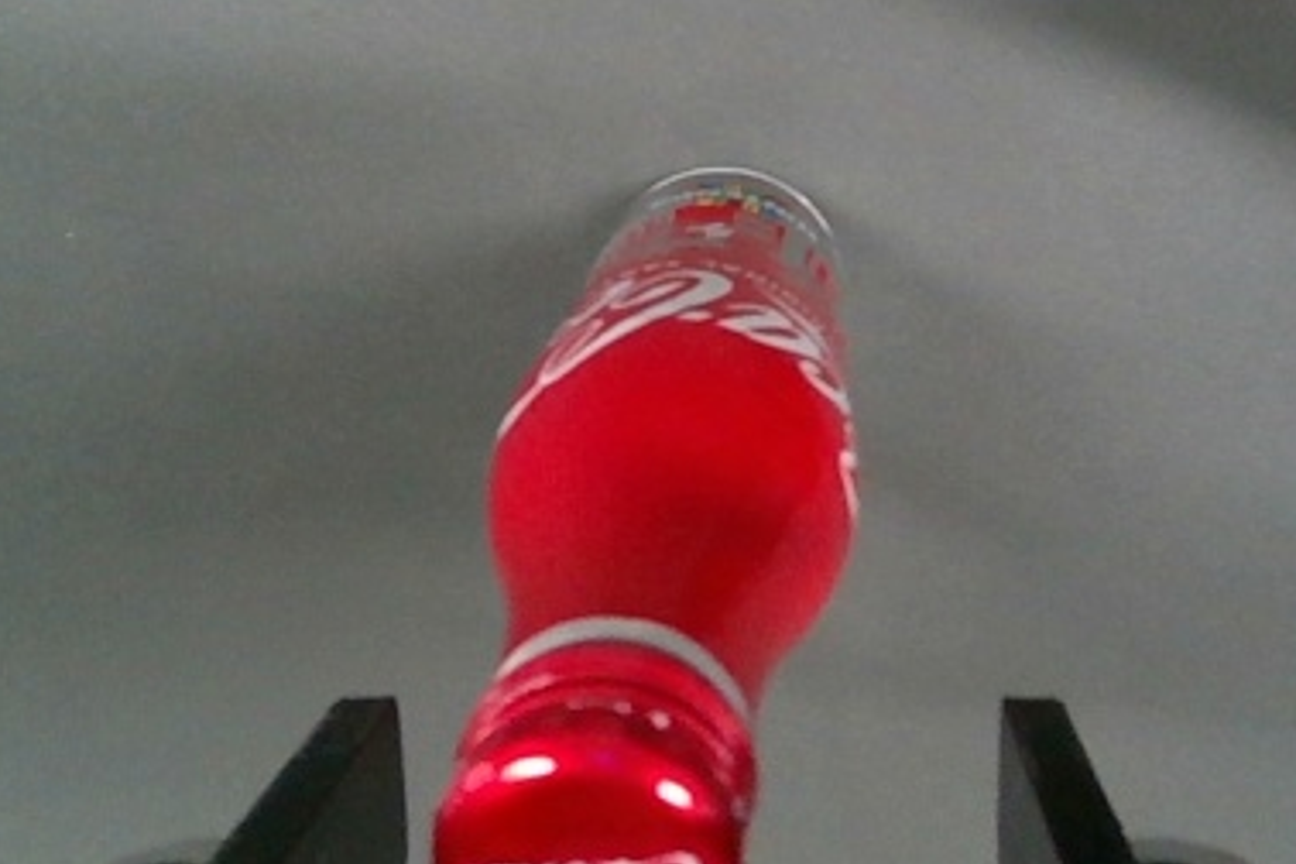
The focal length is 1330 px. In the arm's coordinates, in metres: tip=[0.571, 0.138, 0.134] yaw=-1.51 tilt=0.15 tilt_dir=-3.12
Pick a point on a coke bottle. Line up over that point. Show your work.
Coke bottle: at (677, 454)
Spot straight below the gripper: (684, 746)
Offset right in the picture ~ -0.001 m
Offset up in the picture ~ 0.029 m
Picture right, in the arm's axes = (cos(yaw), sin(yaw)) = (cos(-1.51), sin(-1.51)) = (0.061, -0.998)
Picture up, in the arm's axes = (-sin(yaw), cos(yaw)) = (0.998, 0.061)
Move = offset right * picture right + offset up * picture up = -0.001 * (0.061, -0.998) + 0.029 * (0.998, 0.061) = (0.029, 0.003) m
New position = tip + move = (0.571, 0.138) + (0.029, 0.003) = (0.600, 0.141) m
Length of the move = sqrt(0.029**2 + 0.003**2) = 0.029 m
Lined up before the move (within 0.02 m)? 0.029 >= 0.02, so no
